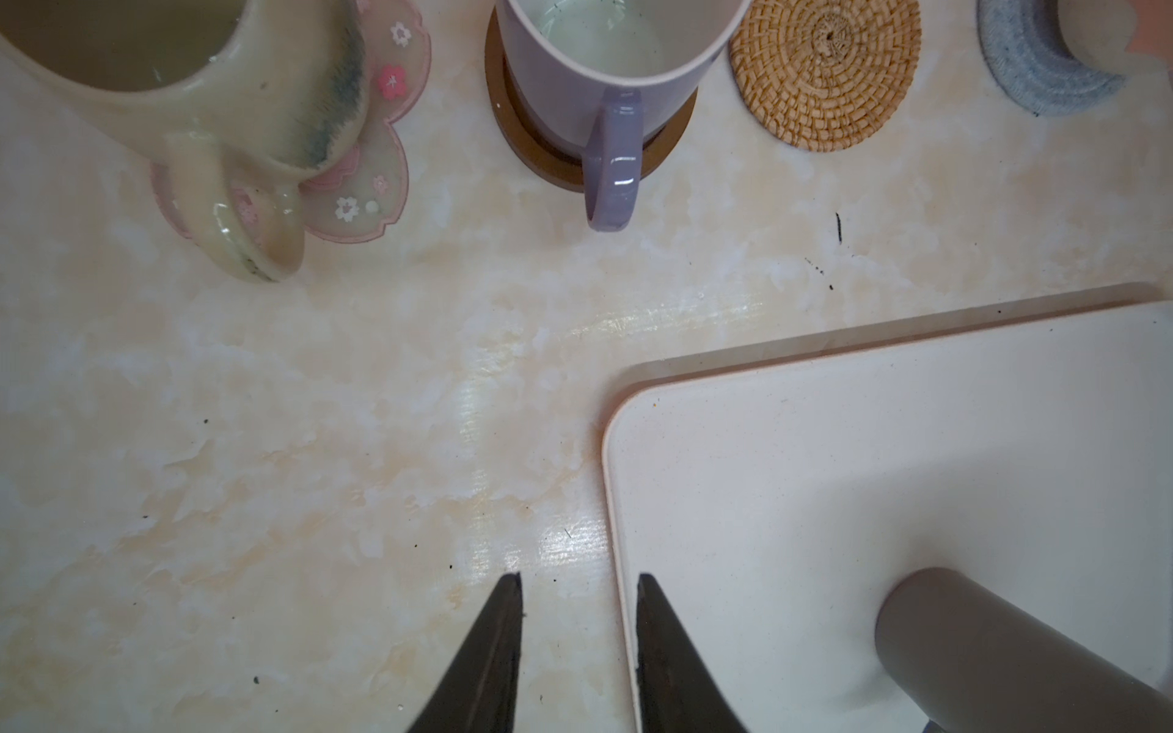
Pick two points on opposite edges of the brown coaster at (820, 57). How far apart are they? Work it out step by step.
Actual span ≈ 10.2 cm
Edge pixels: (735, 75), (913, 75)
Span in pixels = 913 − 735 = 178 px
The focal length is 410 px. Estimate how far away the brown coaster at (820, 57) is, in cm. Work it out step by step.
Depth = focal length × actual span / span in pixels = 410 × 10.2 / 178 = 23.5 cm
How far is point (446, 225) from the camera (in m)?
0.218
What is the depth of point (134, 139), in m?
0.133
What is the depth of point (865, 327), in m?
0.245
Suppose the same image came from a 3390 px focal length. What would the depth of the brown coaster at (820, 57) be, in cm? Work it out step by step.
Depth = focal length × actual span / span in pixels = 3390 × 10.2 / 178 = 194.3 cm
